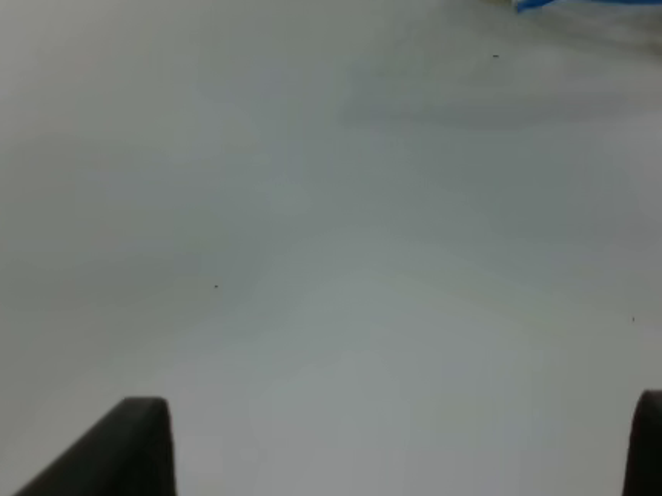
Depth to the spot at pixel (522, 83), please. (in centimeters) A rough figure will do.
49 centimeters
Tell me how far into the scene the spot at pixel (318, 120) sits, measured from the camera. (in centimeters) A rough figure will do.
47 centimeters
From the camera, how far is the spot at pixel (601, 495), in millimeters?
356 millimeters
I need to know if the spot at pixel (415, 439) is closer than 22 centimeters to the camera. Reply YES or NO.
NO
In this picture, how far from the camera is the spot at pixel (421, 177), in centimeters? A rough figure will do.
45 centimeters
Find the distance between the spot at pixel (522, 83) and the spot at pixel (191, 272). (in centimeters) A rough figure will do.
20 centimeters
